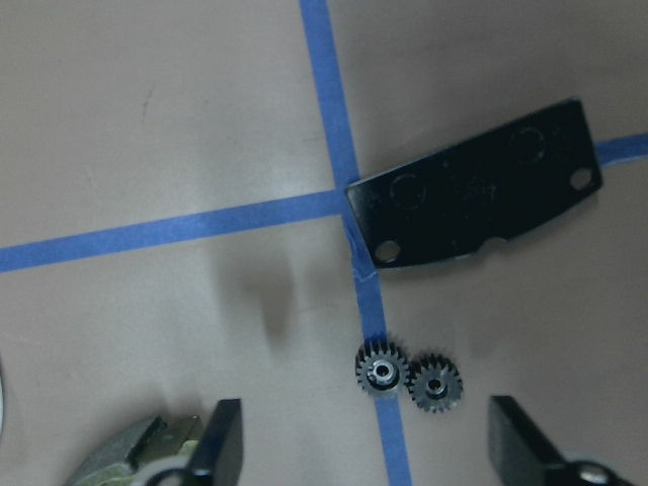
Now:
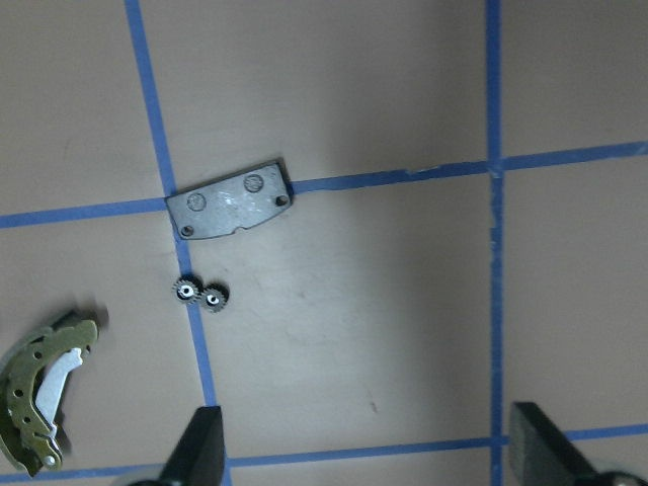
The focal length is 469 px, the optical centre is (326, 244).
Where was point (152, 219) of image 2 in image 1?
[312, 234]
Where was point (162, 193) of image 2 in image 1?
[332, 183]
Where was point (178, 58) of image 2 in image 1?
out of view
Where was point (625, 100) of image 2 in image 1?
out of view
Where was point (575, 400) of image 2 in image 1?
out of view
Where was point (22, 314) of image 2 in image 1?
[63, 427]
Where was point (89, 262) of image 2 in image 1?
[189, 325]
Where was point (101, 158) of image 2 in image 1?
[217, 121]
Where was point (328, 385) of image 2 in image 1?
out of view
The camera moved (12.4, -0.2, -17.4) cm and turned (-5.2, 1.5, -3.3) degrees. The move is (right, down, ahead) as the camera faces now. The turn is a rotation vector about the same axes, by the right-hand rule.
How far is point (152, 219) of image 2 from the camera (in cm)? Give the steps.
Match in image 1: (312, 234)
Lens distortion: small
Without the rotation = (312, 234) rotated by (5.2, -1.5, 3.3) degrees = (301, 190)
Parallax in x = 301 − 152 = 149 px
Pixels from centre = 301 − 326 = -25 px
Depth = (focal length × move right − pixels from centre × move ahead) / parallax = (469 × 12.4 − (-25) × (-17.4)) / 149 = (5815.6 − 435) / 149 = 5380.6 / 149 = 36.1 cm
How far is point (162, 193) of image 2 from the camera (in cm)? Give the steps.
Match in image 1: (332, 183)
Lens distortion: small
Without the rotation = (332, 183) rotated by (5.2, -1.5, 3.3) degrees = (325, 139)
Parallax in x = 325 − 162 = 163 px
Pixels from centre = 325 − 326 = -1 px
Depth = (focal length × move right − pixels from centre × move ahead) / parallax = (469 × 12.4 − (-1) × (-17.4)) / 163 = (5815.6 − 17.4) / 163 = 5798.2 / 163 = 35.6 cm
